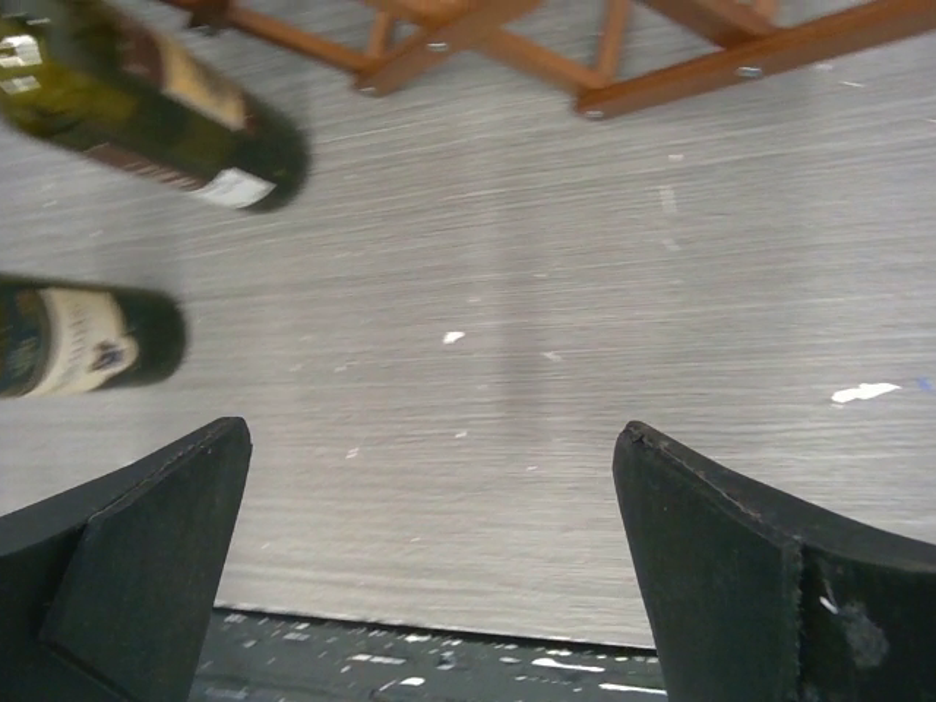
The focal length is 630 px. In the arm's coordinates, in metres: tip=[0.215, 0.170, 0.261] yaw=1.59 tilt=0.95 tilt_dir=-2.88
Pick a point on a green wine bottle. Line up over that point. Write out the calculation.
Green wine bottle: pixel (82, 76)
Spot straight below the gripper: (563, 400)
Gap right in the picture: about -0.182 m
Gap up in the picture: about 0.147 m
Picture right, in the arm's axes = (cos(yaw), sin(yaw)) = (cos(1.59), sin(1.59)) = (-0.019, 1.000)
Picture up, in the arm's axes = (-sin(yaw), cos(yaw)) = (-1.000, -0.019)
Move = gap right * picture right + gap up * picture up = -0.182 * (-0.019, 1.000) + 0.147 * (-1.000, -0.019) = (-0.144, -0.185) m
Target = tip + move = (0.215, 0.170) + (-0.144, -0.185) = (0.071, -0.015) m
Distance to move = sqrt((-0.144)^2 + (-0.185)^2) = 0.234 m
Lined up before moving (within 0.02 m)? 0.234 >= 0.02, so no
